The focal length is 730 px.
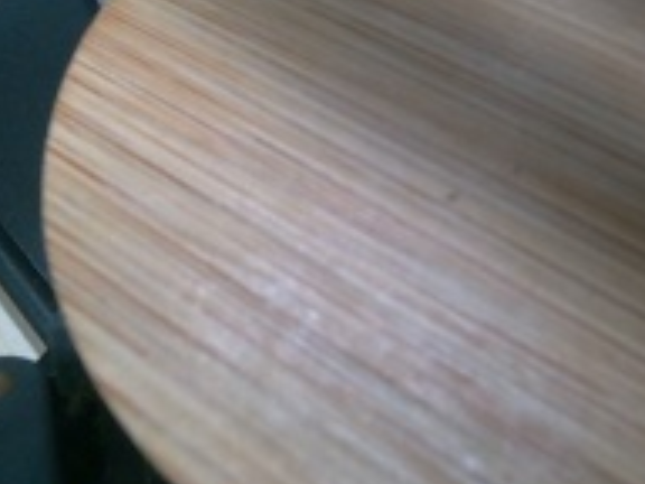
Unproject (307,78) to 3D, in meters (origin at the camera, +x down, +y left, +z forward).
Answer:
(-0.016, 0.001, 0.073)

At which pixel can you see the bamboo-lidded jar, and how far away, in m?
[566,199], 0.063 m

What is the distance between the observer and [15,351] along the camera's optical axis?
0.574 feet

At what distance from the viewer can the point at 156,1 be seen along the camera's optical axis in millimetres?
80

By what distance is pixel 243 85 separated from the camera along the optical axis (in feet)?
0.241

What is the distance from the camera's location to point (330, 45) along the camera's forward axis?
0.243ft

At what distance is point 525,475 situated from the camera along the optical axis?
0.054 metres

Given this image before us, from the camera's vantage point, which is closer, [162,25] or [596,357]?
[596,357]

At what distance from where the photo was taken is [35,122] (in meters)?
0.192

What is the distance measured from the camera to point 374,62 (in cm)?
7.2

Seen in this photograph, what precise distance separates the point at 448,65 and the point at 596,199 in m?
0.020

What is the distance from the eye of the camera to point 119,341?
64 mm

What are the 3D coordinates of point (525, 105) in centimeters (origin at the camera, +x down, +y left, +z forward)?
(-1.3, -2.0, 6.8)

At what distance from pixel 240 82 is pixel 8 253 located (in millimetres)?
113

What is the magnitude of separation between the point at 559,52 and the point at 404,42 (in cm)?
1.6

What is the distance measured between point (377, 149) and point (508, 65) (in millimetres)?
16
